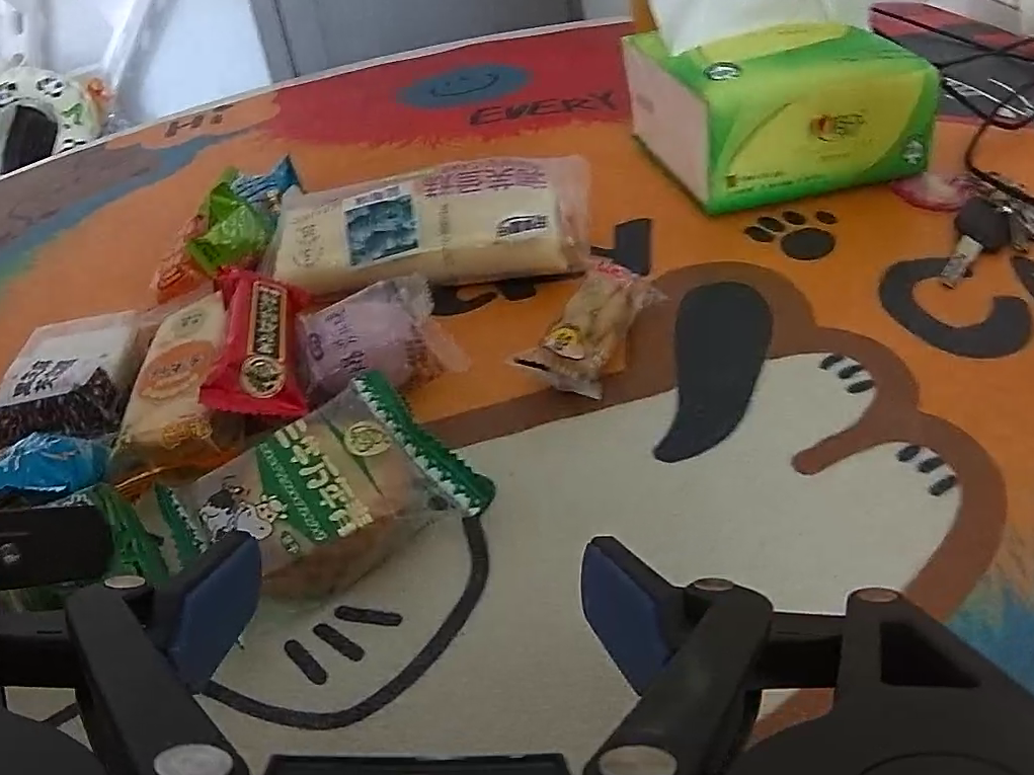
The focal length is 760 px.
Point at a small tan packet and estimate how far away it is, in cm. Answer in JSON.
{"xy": [584, 327], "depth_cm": 23.6}
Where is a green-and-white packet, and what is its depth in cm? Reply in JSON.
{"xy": [326, 499], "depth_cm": 19.4}
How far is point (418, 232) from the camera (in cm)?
28.4
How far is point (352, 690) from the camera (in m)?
0.17
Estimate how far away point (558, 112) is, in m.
0.43
